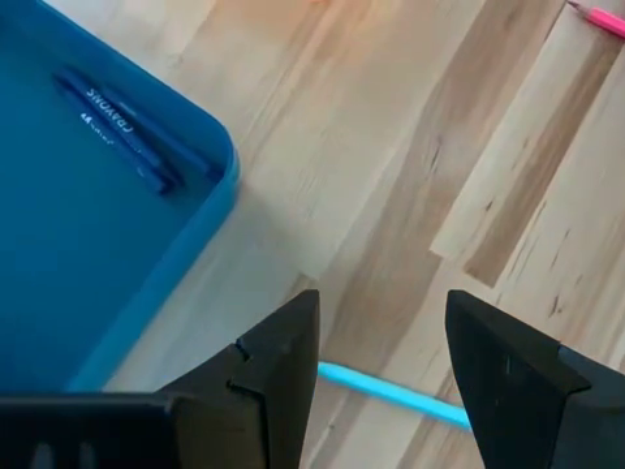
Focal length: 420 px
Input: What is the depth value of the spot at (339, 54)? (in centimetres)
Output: 24.9 cm.
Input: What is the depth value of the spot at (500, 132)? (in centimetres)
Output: 24.4 cm.
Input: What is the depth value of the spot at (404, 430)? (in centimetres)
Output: 23.0 cm.
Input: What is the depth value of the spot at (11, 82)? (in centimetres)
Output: 24.9 cm.
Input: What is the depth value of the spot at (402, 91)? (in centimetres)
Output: 24.7 cm.
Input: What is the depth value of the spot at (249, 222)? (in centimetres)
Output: 24.2 cm.
